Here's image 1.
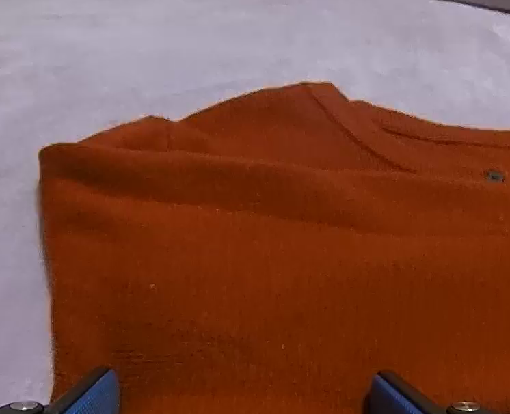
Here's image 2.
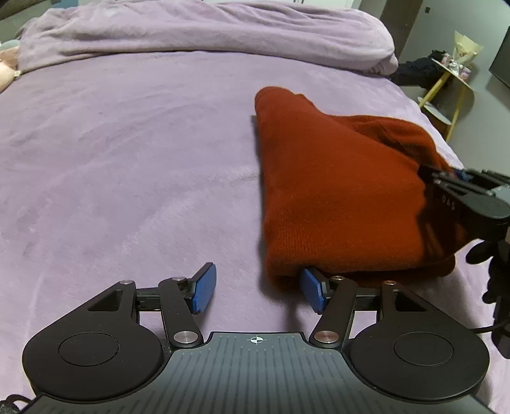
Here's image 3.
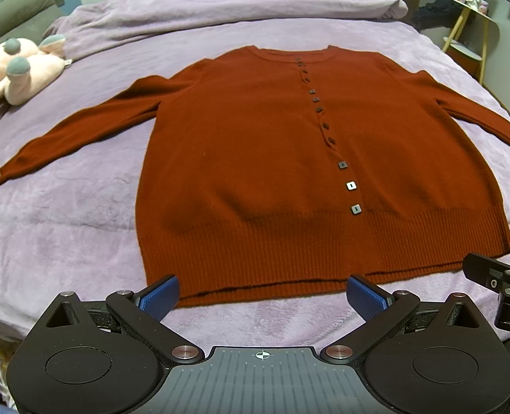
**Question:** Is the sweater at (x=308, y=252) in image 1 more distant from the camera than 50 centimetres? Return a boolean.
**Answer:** False

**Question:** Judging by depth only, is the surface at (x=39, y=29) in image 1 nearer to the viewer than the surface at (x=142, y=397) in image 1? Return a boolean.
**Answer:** False

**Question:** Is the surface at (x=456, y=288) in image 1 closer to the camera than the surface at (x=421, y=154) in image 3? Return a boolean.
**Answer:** True

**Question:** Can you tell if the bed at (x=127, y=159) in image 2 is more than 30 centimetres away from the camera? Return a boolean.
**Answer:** False

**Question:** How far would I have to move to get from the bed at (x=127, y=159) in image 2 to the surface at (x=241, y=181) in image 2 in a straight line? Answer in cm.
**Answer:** 13.3 centimetres

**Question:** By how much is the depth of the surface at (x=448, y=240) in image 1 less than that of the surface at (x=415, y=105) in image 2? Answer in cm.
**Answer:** 36.1 centimetres

